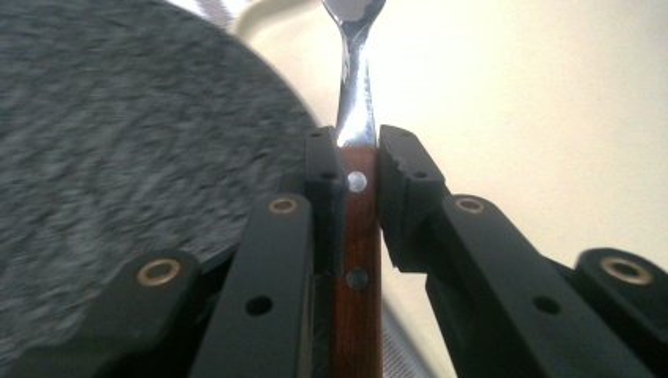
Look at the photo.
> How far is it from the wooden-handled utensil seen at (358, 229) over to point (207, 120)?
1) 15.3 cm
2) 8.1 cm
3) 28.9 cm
2
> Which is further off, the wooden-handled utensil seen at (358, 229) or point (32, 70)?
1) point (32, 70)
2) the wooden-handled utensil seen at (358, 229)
1
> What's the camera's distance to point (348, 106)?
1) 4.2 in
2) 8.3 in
1
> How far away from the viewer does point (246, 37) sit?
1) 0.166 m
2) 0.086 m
1
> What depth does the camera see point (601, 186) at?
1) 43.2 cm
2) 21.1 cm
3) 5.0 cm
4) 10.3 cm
2
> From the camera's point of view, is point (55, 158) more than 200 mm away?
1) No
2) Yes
1
